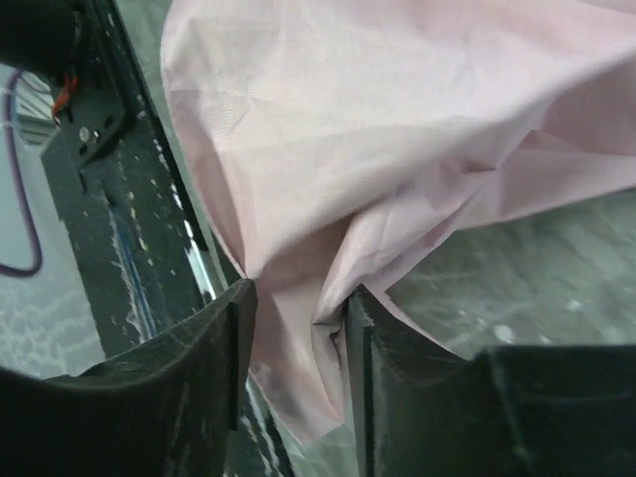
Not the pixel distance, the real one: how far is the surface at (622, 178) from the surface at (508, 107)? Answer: roughly 3.6 inches
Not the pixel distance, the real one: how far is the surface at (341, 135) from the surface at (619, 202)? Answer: roughly 4.7 inches
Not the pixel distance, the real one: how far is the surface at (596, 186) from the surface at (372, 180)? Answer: roughly 4.1 inches
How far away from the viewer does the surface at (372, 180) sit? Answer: Looks like 4.4 inches.
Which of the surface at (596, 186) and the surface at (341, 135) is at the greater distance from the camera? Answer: Probably the surface at (596, 186).
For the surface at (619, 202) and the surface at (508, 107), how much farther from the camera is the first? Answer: Close to 2.5 inches.
